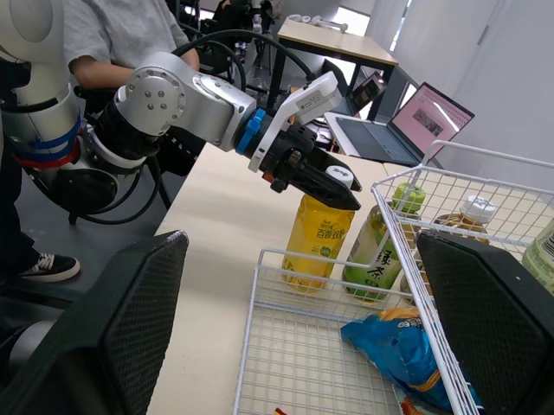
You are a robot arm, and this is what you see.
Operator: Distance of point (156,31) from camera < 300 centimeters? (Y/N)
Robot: Y.
